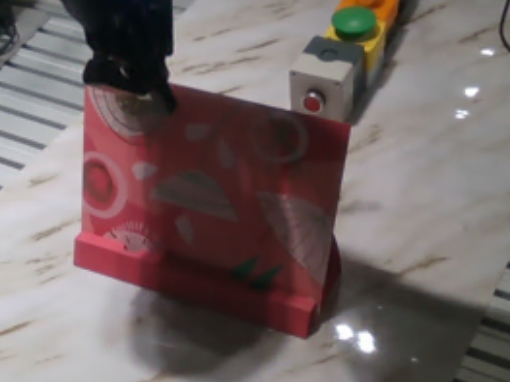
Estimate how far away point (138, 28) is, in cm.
77.5
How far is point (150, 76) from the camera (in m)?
0.798
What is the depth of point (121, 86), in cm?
76.4
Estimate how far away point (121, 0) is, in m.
0.720
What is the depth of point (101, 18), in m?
0.727
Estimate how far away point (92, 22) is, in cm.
73.1
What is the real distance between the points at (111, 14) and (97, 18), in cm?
1.2
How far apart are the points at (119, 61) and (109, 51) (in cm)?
3.9
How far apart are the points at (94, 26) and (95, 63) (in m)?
0.030
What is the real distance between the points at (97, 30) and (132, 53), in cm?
4.5
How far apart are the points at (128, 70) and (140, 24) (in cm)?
4.5
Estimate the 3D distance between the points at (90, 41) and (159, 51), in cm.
7.8
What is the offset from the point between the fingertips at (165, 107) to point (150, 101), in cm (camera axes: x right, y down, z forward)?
-1.1, 0.0, -2.6
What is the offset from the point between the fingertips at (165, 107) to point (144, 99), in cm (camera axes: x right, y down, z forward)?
-1.7, -0.2, -2.5
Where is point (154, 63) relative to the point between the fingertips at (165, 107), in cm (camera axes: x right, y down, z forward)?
-0.7, -3.4, -3.3
